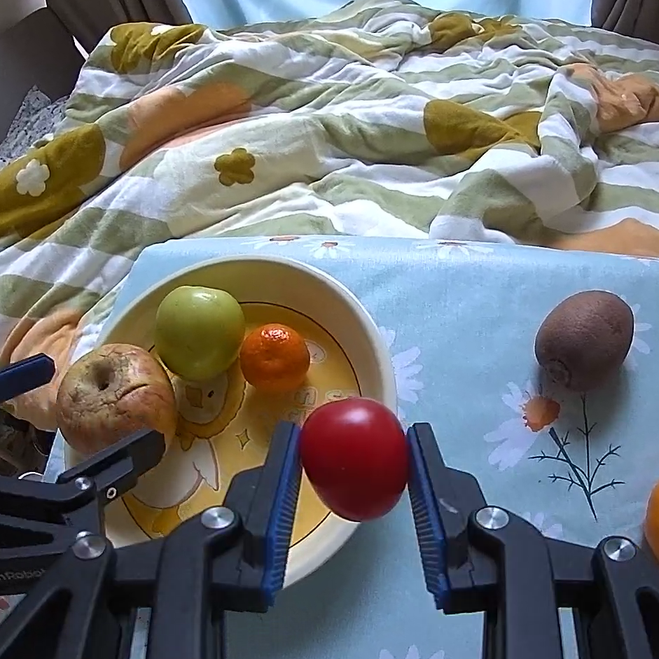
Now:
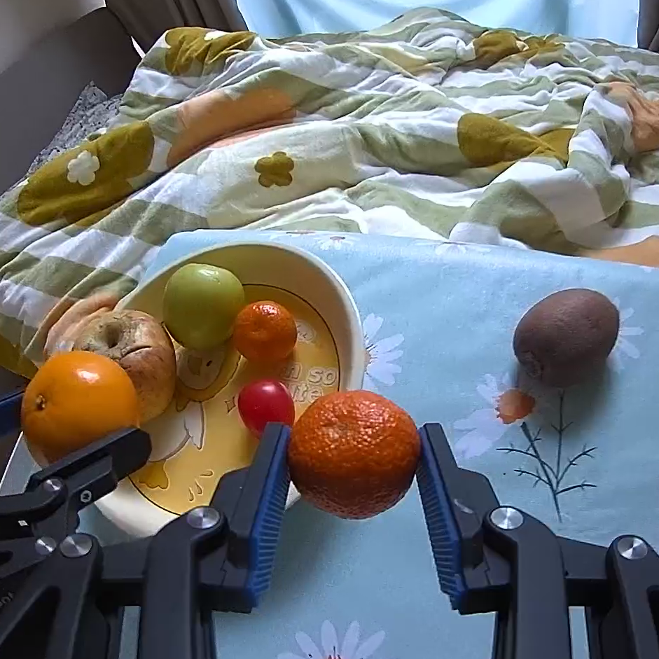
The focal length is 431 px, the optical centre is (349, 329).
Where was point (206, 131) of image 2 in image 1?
[160, 130]
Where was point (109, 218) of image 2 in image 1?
[63, 229]
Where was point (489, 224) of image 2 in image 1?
[471, 216]
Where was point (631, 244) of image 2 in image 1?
[606, 227]
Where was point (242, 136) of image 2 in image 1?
[197, 134]
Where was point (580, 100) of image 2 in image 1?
[544, 83]
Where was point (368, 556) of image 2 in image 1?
[416, 580]
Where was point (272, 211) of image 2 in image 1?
[235, 210]
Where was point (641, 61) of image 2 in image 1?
[598, 41]
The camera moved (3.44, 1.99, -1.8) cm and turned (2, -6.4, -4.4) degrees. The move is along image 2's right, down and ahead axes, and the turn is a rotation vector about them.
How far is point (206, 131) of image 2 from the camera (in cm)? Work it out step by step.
In image 1: (160, 130)
Lens distortion: too large to triangulate
Depth by eye: about 74.1 cm
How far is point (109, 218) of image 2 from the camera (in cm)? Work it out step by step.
In image 1: (63, 229)
Lens distortion: too large to triangulate
Depth by eye: about 70.0 cm
